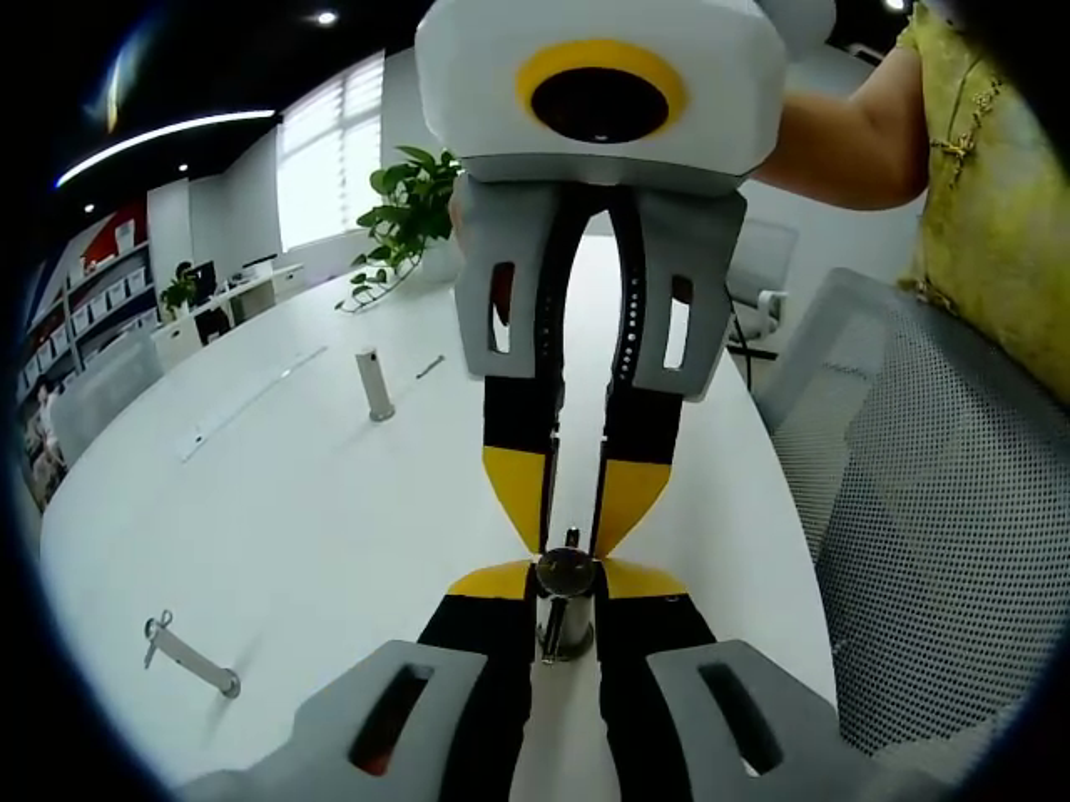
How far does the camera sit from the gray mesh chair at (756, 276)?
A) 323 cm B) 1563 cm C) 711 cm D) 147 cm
D
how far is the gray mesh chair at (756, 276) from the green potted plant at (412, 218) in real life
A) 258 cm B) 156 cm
B
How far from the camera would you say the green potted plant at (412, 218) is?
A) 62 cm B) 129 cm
A
